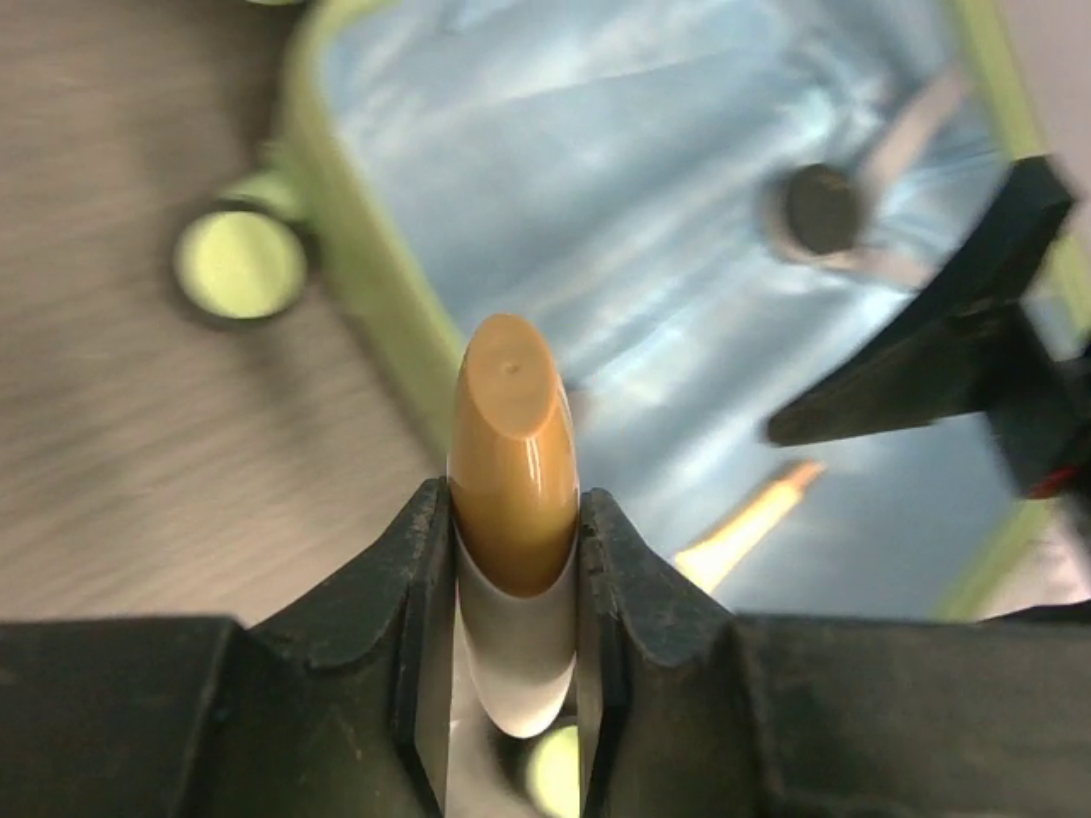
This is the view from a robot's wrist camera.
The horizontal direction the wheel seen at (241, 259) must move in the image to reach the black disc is right.
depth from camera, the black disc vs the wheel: farther
